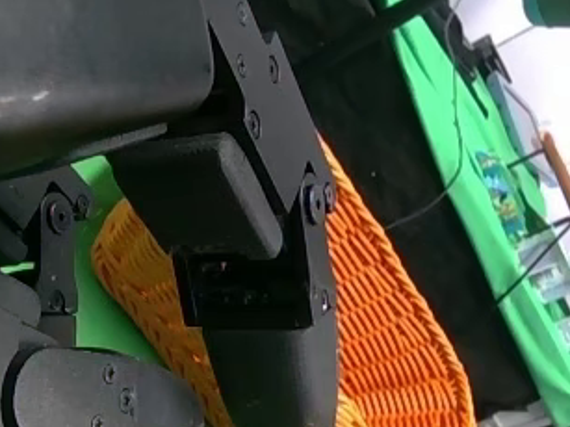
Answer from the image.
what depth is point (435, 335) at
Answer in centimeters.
51.0
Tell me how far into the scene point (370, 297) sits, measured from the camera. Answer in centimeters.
50.0
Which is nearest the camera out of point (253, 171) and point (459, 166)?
point (253, 171)
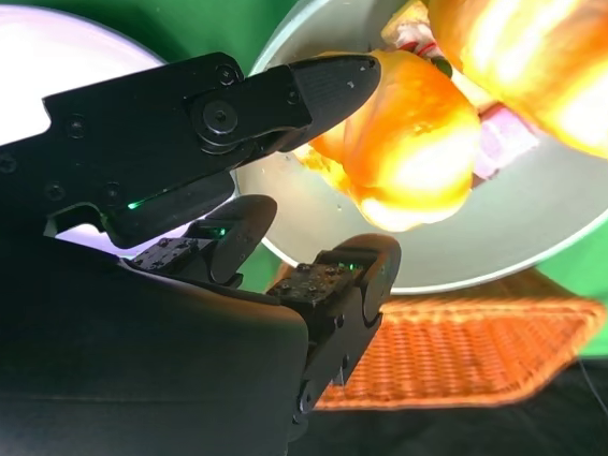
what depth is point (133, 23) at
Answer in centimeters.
22.5
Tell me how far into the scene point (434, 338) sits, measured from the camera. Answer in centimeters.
44.9
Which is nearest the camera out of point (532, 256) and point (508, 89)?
point (508, 89)
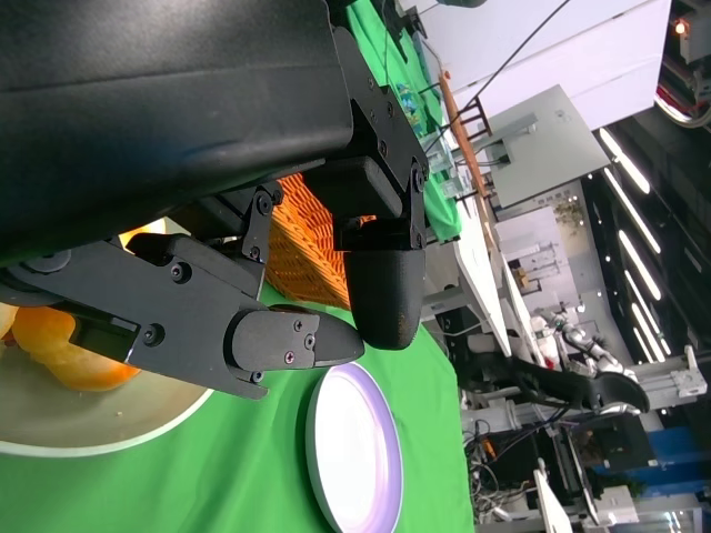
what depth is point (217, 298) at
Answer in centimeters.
9.5
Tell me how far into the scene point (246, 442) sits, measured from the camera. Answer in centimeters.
37.0
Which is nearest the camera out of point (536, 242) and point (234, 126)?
point (234, 126)
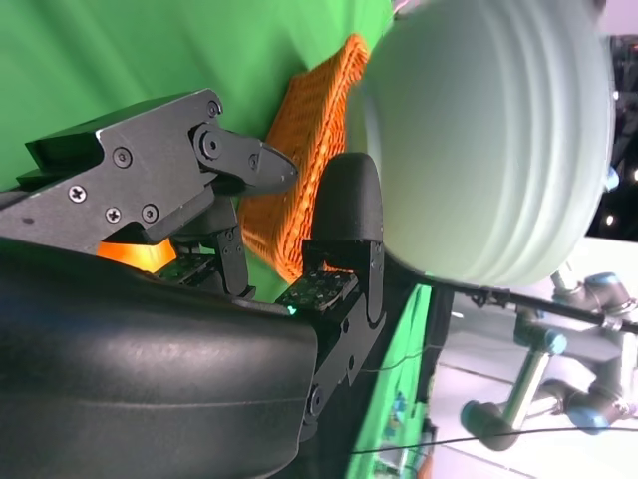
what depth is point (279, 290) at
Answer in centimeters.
50.6
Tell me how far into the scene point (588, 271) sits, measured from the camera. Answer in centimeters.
158.9
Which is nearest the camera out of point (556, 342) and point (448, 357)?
point (556, 342)
